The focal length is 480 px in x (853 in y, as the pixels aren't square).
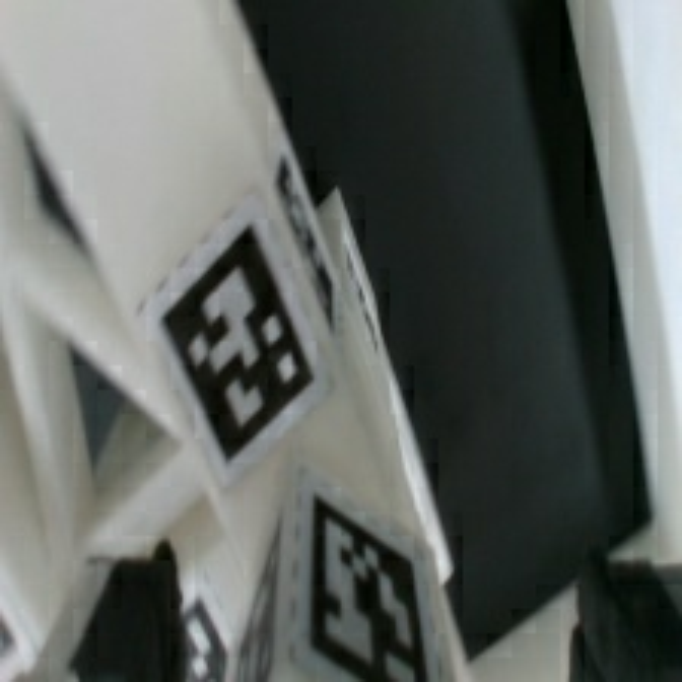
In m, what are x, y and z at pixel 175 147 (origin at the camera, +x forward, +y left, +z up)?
(0.081, 0.029, 0.018)

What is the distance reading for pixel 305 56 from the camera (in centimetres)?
17.1

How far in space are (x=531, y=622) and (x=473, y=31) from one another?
0.16 m

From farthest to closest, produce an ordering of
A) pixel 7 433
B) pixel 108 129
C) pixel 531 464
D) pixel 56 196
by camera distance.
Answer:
pixel 531 464 → pixel 56 196 → pixel 7 433 → pixel 108 129

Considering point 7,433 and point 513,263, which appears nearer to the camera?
point 7,433

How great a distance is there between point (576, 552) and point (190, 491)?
0.19m

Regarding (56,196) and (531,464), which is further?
(531,464)

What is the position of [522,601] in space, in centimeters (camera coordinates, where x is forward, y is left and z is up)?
(23.1, -8.4, -7.2)

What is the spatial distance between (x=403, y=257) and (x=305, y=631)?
132 mm

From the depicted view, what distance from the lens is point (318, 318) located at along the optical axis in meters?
0.09

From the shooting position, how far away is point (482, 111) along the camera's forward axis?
18.0 centimetres

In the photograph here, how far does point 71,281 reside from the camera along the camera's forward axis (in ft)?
0.32

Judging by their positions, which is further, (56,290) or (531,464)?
(531,464)

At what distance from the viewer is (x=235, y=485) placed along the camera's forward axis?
94mm

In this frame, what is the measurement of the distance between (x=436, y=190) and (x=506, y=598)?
11.9 centimetres

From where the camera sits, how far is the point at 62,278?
0.10 m

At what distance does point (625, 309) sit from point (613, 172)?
38 millimetres

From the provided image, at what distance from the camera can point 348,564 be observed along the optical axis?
0.262ft

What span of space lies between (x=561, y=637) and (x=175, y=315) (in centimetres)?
20.2

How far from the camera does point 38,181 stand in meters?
0.18

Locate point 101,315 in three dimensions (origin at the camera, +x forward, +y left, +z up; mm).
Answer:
(97, 49, 2)

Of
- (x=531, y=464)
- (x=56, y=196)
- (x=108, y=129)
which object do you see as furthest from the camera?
(x=531, y=464)

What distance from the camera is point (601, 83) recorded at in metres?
0.17
